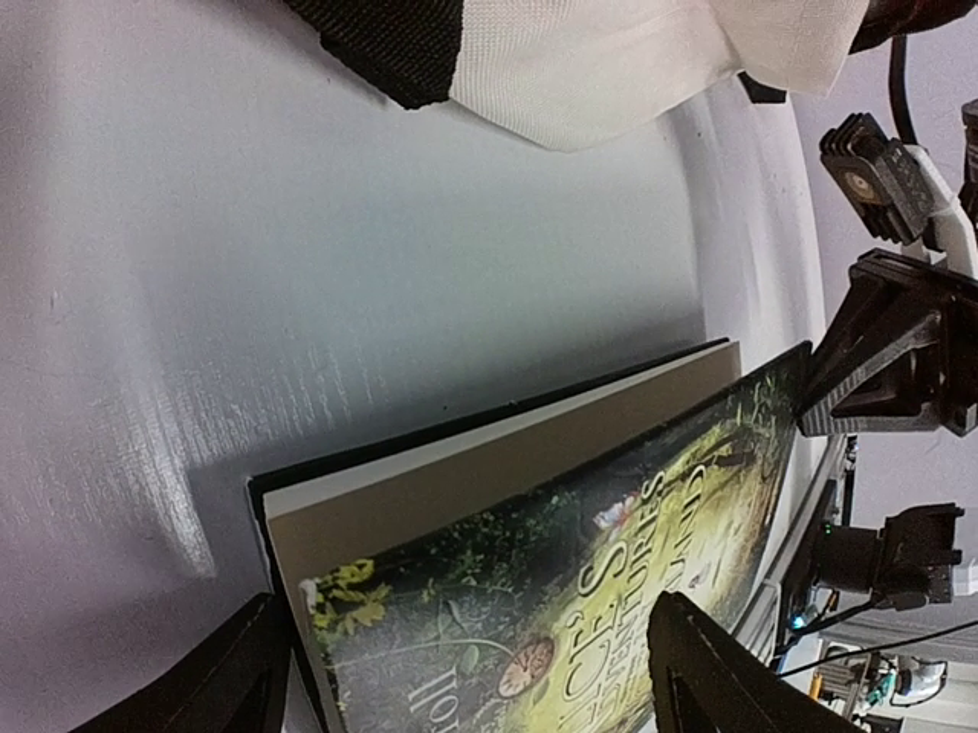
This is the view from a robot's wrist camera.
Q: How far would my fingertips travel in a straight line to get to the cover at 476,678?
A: 1.3 centimeters
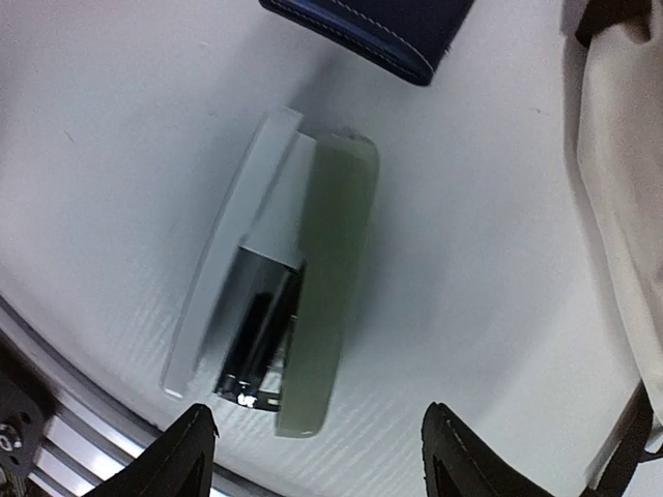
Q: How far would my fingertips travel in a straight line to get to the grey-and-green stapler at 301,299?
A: 3.6 centimeters
